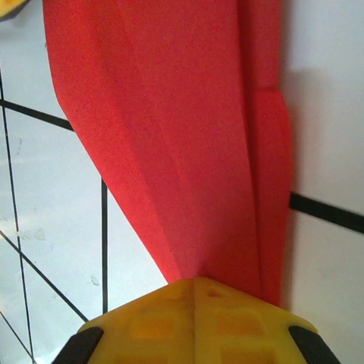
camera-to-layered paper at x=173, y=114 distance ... 82 mm
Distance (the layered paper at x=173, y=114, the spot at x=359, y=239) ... 54 mm
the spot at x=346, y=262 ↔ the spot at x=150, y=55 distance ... 71 mm
